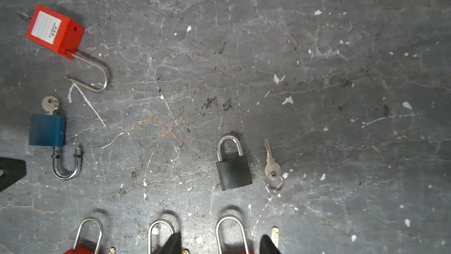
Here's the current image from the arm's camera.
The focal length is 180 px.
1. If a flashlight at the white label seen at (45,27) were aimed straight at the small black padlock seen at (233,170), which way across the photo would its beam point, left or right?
Right.
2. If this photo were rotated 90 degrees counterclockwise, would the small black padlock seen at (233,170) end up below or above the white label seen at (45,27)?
Above.
